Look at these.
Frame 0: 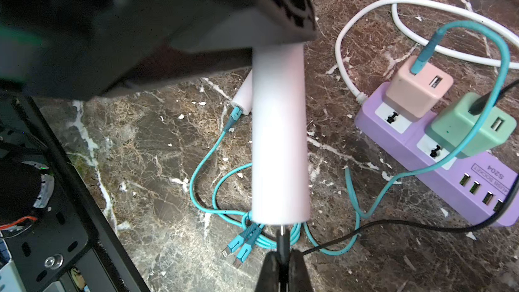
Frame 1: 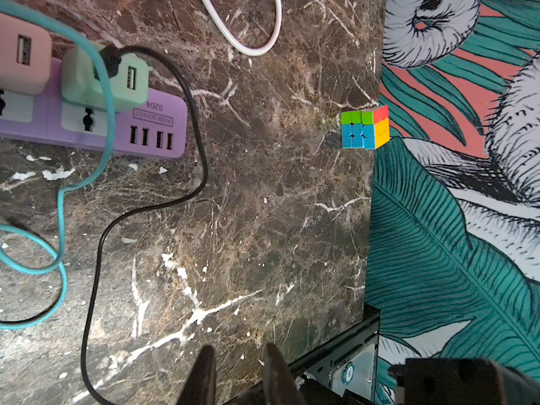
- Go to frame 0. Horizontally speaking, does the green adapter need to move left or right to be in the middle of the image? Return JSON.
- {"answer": "left"}
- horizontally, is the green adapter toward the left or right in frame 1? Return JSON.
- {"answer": "left"}
